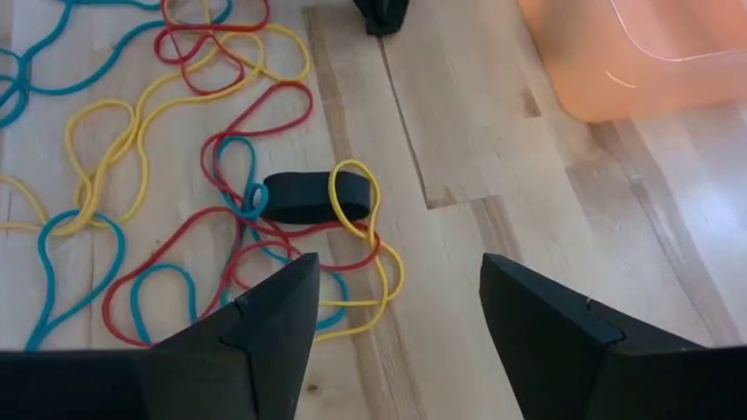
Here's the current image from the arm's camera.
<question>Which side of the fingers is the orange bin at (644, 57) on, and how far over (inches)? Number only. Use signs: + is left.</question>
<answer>-4.5</answer>
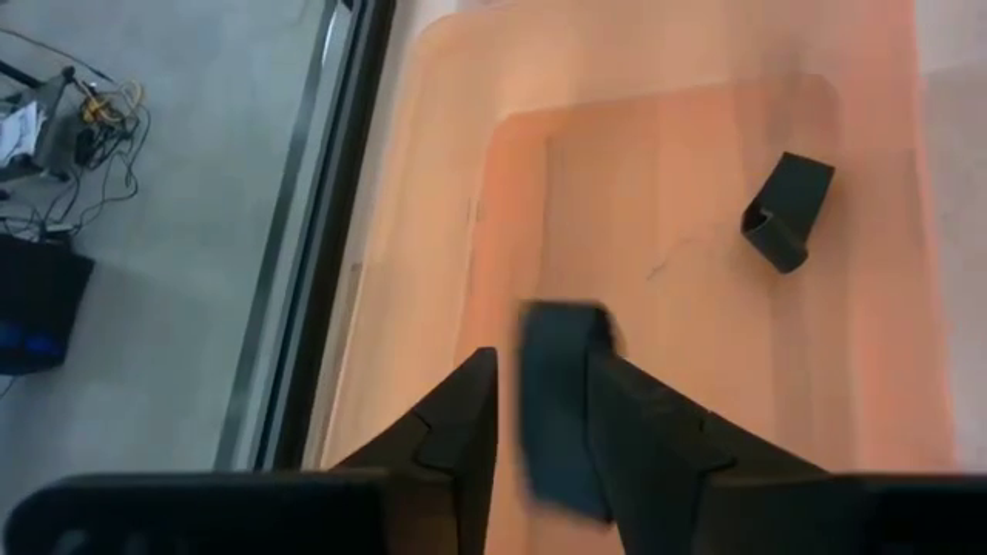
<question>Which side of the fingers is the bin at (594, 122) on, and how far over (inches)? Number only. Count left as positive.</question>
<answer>-1.5</answer>
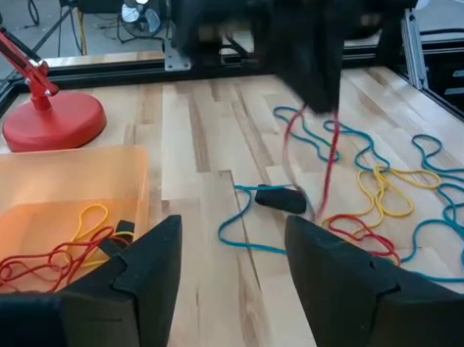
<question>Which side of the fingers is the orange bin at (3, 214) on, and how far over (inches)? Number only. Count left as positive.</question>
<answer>9.4</answer>
